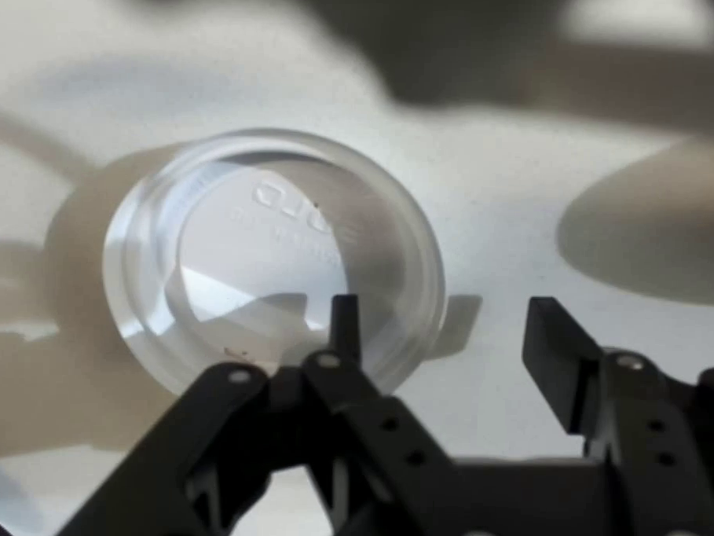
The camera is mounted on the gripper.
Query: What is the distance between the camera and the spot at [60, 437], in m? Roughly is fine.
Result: 0.20 m
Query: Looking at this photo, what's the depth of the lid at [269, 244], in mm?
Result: 168 mm
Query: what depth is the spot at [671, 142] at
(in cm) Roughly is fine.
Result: 16 cm
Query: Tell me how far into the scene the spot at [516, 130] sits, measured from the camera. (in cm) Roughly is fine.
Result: 16 cm
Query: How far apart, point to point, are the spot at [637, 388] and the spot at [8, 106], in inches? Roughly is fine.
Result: 7 in
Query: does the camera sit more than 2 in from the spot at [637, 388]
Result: yes
